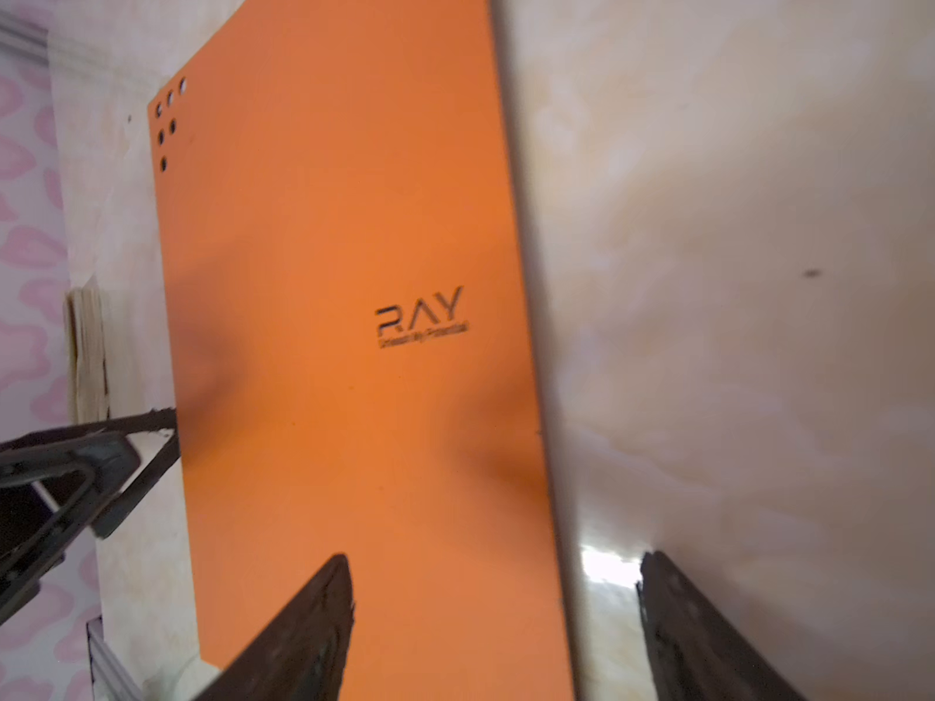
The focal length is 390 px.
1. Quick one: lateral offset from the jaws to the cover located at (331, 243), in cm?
I'd say 5.9 centimetres to the left.
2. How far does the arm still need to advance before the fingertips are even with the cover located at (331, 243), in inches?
The cover located at (331, 243): 3.5 inches.
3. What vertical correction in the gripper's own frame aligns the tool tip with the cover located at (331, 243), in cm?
It's 5.5 centimetres up.
